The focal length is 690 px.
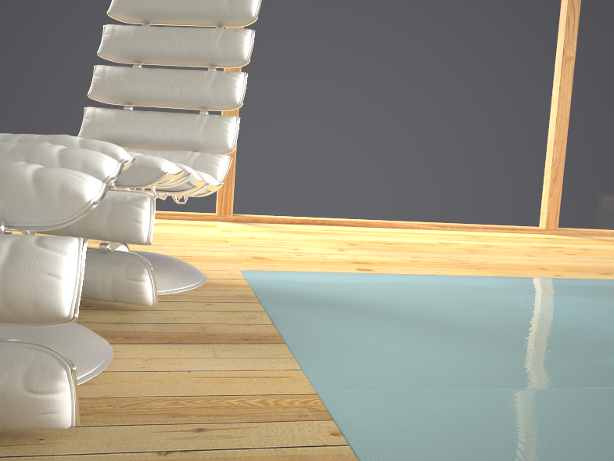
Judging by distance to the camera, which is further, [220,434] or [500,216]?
[500,216]

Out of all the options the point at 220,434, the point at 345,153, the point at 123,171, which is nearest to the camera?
the point at 220,434

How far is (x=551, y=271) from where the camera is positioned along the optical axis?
109 inches

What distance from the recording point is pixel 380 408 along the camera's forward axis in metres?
1.24

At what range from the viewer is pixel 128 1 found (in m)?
2.42

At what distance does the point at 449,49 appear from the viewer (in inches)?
147

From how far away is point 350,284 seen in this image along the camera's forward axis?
7.41 ft

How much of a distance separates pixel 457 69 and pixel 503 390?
8.86ft

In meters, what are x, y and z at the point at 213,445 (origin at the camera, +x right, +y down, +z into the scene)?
(-0.14, 0.32, 1.05)

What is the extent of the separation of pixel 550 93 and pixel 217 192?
1956 mm

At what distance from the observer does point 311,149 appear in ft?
12.0

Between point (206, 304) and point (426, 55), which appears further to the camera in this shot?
point (426, 55)

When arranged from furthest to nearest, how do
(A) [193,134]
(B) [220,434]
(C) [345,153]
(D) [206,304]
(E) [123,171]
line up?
(C) [345,153]
(A) [193,134]
(D) [206,304]
(E) [123,171]
(B) [220,434]

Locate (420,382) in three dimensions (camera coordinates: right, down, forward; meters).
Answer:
(0.22, 0.30, 1.39)

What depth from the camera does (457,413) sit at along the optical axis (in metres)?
1.25

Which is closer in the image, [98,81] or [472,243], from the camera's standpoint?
[98,81]

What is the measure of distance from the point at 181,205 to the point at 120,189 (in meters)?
1.51

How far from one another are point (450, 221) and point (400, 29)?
109cm

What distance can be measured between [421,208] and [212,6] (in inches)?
73.9

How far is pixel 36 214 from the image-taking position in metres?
1.06

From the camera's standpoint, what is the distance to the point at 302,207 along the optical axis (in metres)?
3.68

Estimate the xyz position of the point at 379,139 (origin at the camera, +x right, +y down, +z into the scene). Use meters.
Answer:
(0.39, -0.49, 3.72)

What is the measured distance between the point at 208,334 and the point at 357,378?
15.7 inches
